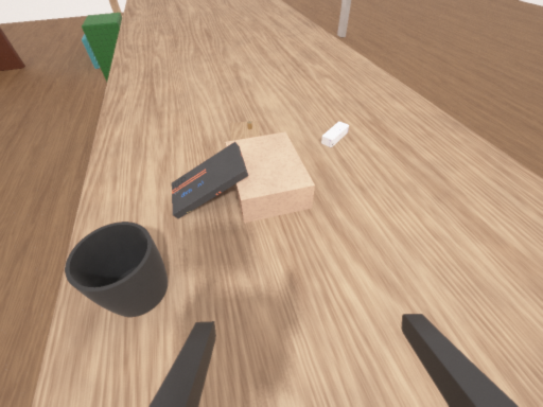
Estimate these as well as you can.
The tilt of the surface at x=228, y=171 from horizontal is 27 deg.
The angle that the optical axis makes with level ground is 47 deg.
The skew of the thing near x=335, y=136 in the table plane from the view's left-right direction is 51 deg.
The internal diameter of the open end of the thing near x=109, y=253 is 6.0 cm.
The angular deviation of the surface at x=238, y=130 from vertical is 90 deg.
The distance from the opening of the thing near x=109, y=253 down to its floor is 6.3 cm.
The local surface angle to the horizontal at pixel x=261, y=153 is 0 deg.
